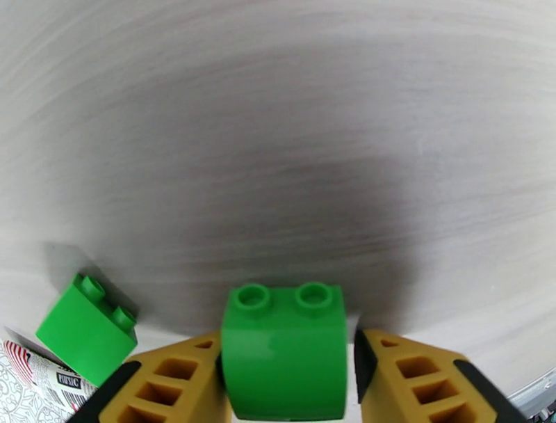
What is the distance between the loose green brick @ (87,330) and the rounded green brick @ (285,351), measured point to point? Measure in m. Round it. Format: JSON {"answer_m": 0.06}
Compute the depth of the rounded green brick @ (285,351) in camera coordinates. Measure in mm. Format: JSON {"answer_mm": 63}
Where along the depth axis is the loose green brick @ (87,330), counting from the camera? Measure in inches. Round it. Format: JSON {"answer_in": 3}
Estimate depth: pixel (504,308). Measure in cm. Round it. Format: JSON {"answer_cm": 9}
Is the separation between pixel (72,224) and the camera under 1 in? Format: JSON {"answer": false}
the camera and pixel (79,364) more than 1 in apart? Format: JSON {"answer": true}
